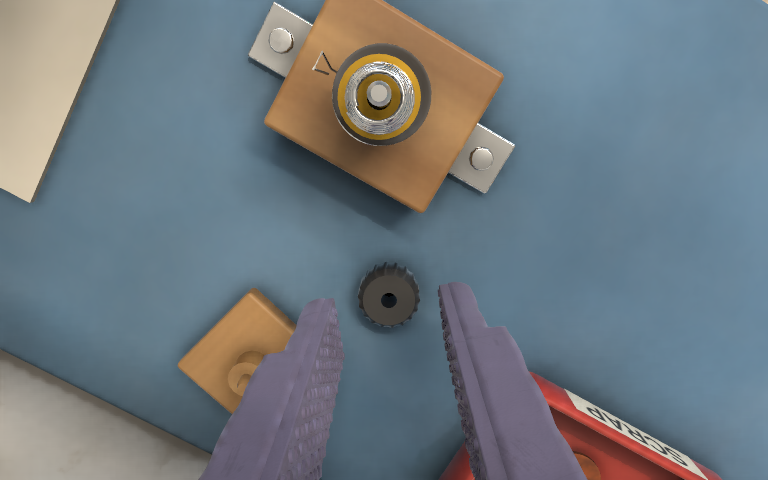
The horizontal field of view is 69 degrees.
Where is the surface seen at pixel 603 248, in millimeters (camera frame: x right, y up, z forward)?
(97, -4, 247)

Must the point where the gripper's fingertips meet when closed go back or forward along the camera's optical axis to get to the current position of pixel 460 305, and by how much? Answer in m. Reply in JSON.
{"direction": "back", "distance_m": 0.029}

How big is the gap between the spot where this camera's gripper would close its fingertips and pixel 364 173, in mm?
56

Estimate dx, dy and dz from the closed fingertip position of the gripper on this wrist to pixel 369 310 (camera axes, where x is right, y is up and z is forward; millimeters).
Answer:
(-8, 0, 31)

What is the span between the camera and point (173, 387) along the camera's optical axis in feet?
0.865

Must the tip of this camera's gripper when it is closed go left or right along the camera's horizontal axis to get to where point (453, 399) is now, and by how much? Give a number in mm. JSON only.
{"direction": "right", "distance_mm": 30}

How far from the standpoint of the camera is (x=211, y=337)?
247 mm

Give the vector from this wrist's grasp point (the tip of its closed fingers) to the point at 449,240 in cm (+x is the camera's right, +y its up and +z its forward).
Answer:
(2.6, 3.0, 4.1)

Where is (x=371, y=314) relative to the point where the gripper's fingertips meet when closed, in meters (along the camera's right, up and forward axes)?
(-0.008, -0.002, 0.032)

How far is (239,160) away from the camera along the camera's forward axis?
0.240 m

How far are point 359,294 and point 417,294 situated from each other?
0.025 metres

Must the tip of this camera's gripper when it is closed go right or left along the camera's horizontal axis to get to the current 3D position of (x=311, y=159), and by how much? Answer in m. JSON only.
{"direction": "left", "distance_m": 0.033}

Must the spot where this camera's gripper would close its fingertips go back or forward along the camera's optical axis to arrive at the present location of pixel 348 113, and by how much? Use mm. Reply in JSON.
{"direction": "back", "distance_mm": 45}

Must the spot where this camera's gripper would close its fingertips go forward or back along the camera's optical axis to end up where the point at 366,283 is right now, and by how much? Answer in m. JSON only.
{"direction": "forward", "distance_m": 0.030}

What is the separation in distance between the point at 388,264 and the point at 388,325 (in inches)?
1.03

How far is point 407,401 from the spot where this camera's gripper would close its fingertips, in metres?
0.075

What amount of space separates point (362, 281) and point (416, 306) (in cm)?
2.6

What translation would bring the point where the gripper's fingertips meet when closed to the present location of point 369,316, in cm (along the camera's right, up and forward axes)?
(-0.9, -0.3, 3.2)

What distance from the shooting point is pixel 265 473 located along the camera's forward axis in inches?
4.19

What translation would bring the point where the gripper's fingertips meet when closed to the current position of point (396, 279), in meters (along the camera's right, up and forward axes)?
(0.003, 0.013, 0.028)
